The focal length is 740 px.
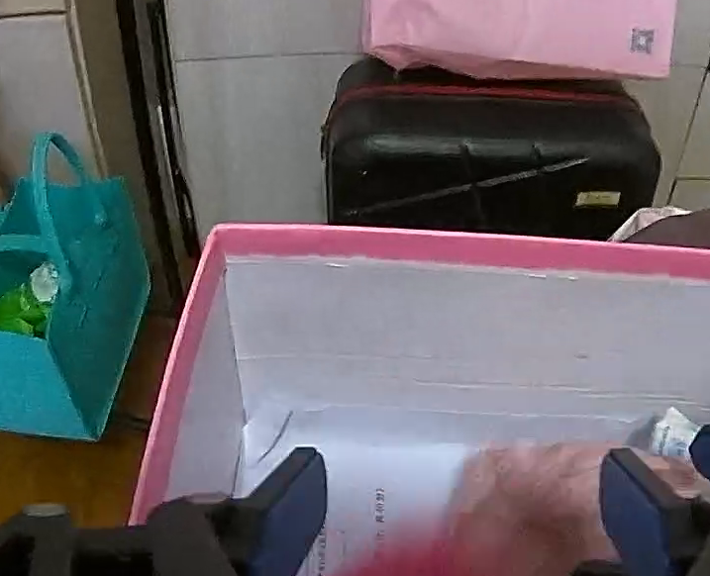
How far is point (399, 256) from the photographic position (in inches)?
8.74

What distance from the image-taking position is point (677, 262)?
217 millimetres

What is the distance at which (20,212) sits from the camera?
0.92 m

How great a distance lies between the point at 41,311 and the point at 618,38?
2.340 feet

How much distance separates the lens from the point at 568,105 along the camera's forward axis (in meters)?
0.74

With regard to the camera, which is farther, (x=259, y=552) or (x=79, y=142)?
(x=79, y=142)

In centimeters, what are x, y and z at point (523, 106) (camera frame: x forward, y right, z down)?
(74.3, 17.3, -19.1)

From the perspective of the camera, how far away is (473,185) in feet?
2.43

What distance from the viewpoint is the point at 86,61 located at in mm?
985

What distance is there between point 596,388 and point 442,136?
501 mm

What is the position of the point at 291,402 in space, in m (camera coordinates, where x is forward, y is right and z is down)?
(0.274, -0.024, 0.042)

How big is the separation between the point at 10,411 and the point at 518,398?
746mm

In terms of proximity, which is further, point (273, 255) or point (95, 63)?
point (95, 63)

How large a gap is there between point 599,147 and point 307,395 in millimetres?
552

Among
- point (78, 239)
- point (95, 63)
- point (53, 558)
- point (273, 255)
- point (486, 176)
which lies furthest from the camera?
point (95, 63)

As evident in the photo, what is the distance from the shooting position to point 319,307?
0.24 meters

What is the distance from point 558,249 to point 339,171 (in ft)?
1.79

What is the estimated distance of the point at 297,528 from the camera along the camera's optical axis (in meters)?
0.12

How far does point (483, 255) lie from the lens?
22.0 cm

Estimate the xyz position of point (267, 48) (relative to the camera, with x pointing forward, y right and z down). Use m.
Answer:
(0.866, -0.111, -0.289)

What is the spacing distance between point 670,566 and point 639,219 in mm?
415

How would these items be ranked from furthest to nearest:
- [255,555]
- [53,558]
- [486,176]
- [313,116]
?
[313,116]
[486,176]
[255,555]
[53,558]

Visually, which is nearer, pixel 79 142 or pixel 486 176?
pixel 486 176
